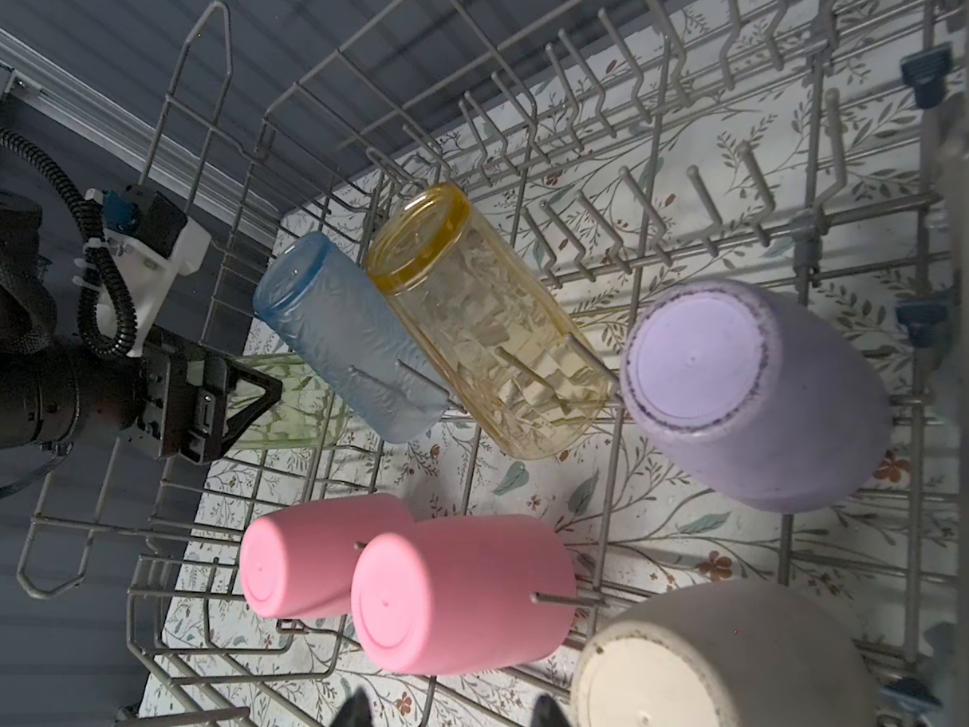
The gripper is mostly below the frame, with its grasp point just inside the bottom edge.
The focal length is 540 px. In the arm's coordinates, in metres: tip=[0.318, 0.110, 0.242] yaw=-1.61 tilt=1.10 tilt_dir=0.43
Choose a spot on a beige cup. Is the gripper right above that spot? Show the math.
Beige cup: at (724, 686)
Spot straight below the gripper: (456, 726)
Gap right in the picture ≈ 0.020 m
Gap up in the picture ≈ 0.008 m
Picture right, in the arm's axes = (cos(yaw), sin(yaw)) = (cos(-1.61), sin(-1.61)) = (-0.039, -0.999)
Picture up, in the arm's axes = (-sin(yaw), cos(yaw)) = (0.999, -0.039)
Move = gap right * picture right + gap up * picture up = 0.020 * (-0.039, -0.999) + 0.008 * (0.999, -0.039) = (0.007, -0.020) m
Goal = tip + move = (0.318, 0.110) + (0.007, -0.020) = (0.325, 0.090) m
Distance to move = sqrt(0.007^2 + (-0.020)^2) = 0.021 m
Lined up (within 0.02 m)? 0.021 >= 0.02, so no
